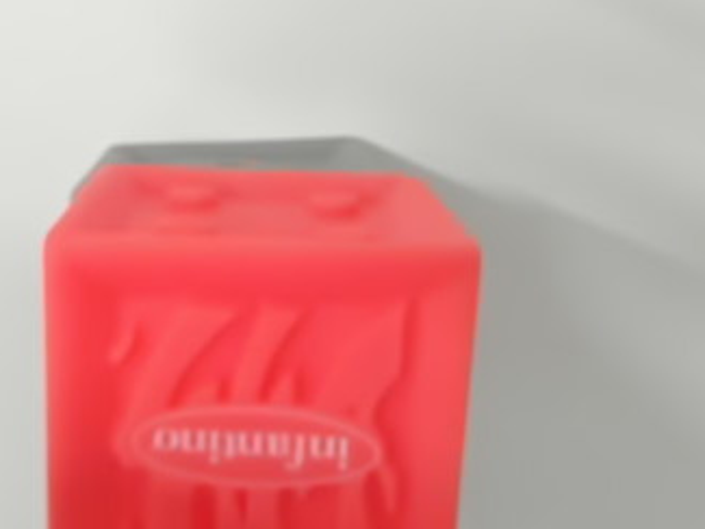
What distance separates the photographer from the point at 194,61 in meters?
0.23

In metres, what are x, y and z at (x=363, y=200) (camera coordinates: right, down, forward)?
(0.002, -0.010, 0.169)

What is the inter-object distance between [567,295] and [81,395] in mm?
139

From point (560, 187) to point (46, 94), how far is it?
11.1cm

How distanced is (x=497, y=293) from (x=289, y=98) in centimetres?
6.3

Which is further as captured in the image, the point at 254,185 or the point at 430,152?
the point at 430,152

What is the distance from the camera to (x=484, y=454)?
256 mm

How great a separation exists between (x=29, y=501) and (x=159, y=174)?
0.11 metres

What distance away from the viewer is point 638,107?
0.24 meters

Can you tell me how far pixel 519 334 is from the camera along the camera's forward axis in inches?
9.81

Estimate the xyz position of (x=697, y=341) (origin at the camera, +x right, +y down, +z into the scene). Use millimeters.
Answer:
(77, 17, 253)

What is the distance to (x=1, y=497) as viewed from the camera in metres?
0.25

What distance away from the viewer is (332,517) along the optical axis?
0.14 m

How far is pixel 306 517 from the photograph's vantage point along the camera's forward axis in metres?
0.14

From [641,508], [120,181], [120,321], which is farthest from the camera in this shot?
[641,508]

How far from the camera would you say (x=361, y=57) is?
0.758ft

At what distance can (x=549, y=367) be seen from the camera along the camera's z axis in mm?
252

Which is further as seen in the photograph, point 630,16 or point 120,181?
point 630,16

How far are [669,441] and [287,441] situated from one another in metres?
0.15

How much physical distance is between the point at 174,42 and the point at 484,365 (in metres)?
0.10

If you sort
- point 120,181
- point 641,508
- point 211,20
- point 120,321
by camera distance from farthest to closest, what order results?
1. point 641,508
2. point 211,20
3. point 120,181
4. point 120,321

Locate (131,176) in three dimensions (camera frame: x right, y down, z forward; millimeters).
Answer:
(-36, -14, 178)

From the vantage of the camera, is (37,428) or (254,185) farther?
(37,428)
